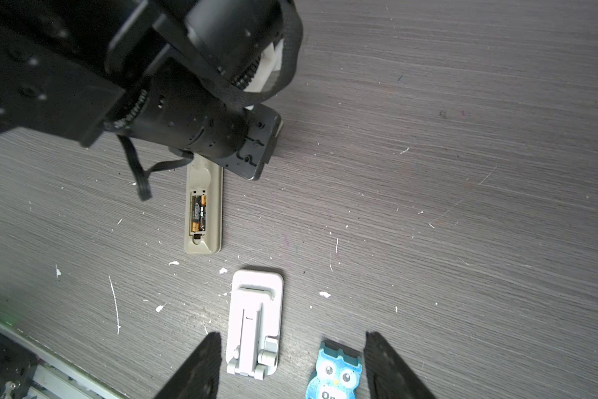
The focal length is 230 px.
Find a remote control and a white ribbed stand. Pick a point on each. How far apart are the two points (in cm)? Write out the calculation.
Remote control: at (203, 237), depth ≈ 30.3 cm
White ribbed stand: at (256, 321), depth ≈ 27.3 cm
Difference in the image plane ≈ 11.4 cm
Depth difference = 30.3 − 27.3 = 3.0 cm
Straight-line distance = √(difference in the image plane² + depth difference²) = √(11.4² + 3.0²) = 11.8 cm
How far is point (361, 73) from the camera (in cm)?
31.2
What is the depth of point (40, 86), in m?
0.087
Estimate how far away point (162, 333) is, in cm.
32.0
